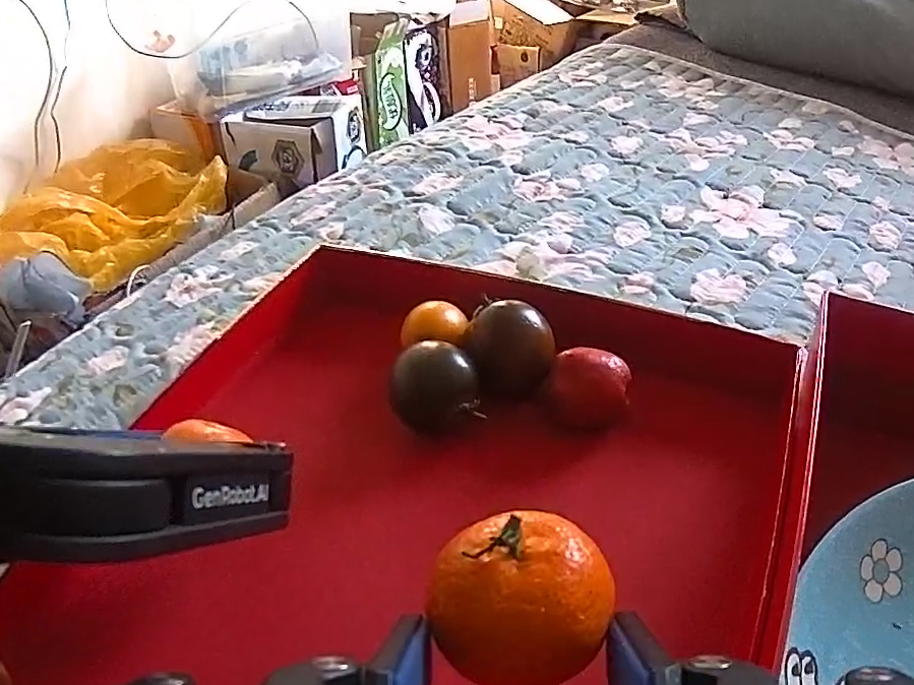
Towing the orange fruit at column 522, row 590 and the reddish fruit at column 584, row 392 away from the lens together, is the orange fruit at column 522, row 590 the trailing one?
yes
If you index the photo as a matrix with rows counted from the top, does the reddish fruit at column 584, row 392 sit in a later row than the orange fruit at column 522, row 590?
no
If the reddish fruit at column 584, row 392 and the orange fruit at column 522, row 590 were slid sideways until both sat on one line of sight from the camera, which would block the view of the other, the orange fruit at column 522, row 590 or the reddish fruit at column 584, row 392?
the orange fruit
